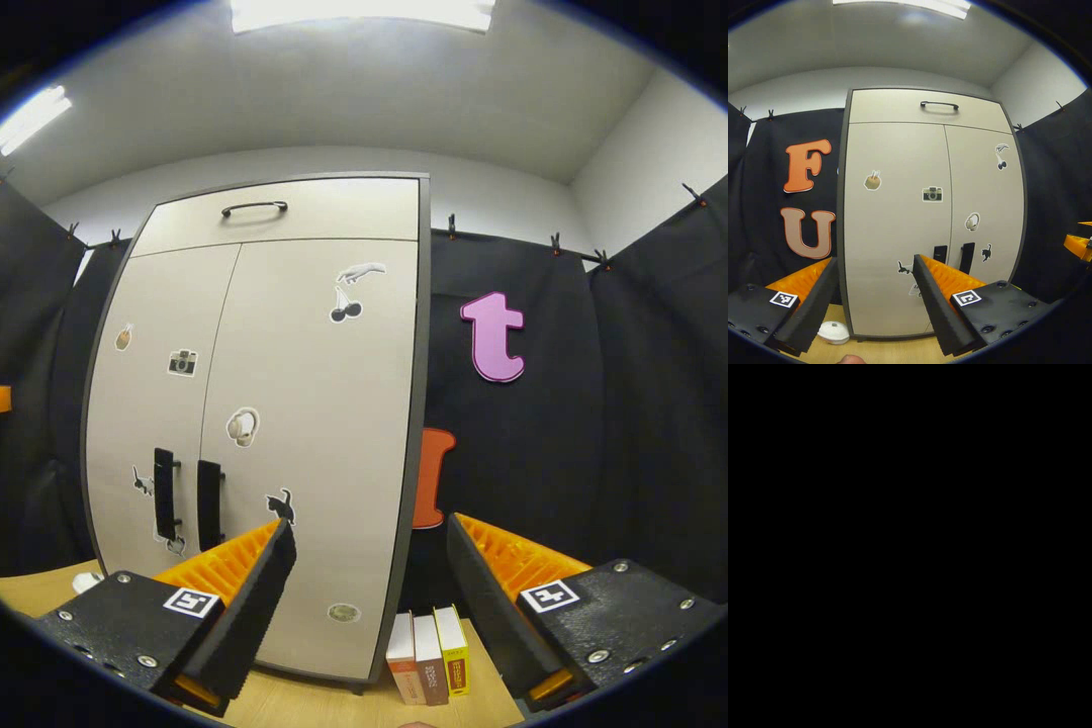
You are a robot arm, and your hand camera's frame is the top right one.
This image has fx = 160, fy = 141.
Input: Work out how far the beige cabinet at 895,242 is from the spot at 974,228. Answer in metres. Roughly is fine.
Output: 0.20
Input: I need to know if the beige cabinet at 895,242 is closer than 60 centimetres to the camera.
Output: yep
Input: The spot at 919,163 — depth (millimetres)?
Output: 376
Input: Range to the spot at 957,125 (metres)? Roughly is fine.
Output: 0.42
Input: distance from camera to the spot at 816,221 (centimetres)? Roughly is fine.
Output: 68
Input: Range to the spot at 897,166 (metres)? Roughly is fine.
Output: 0.37
